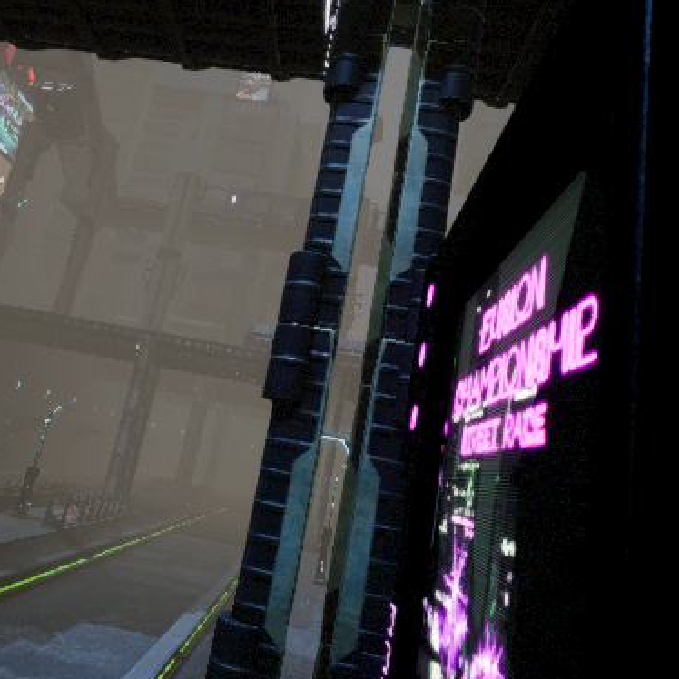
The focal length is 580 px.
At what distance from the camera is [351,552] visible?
4.54 m

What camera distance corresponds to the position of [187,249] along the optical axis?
6394cm

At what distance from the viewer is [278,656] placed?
14.3 ft

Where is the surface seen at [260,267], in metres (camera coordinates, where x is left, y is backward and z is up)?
(9.48, -67.62, 8.58)

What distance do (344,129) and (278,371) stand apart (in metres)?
2.35

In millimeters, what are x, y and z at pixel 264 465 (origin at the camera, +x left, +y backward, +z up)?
(626, -4722, -1014)

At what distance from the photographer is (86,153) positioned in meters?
51.3

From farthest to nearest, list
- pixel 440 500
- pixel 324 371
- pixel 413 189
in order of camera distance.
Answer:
1. pixel 413 189
2. pixel 324 371
3. pixel 440 500

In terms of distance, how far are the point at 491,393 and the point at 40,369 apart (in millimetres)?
55627

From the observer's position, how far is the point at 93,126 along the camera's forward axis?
48.4 metres

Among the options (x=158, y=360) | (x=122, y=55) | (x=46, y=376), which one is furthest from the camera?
(x=46, y=376)

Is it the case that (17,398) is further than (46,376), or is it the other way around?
(46,376)

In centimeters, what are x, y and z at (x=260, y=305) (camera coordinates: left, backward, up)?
(946, -6764, 407)

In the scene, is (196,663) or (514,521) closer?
(514,521)

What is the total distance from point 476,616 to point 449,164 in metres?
4.38

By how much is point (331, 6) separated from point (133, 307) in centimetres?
6618

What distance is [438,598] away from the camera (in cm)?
223

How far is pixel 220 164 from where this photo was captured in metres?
69.6

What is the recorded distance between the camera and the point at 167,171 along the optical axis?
73.8 metres

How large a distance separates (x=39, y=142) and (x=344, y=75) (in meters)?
53.9

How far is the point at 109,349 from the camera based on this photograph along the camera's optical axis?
39.8 metres

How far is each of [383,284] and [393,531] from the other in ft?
12.6

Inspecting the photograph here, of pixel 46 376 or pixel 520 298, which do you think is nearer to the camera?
pixel 520 298
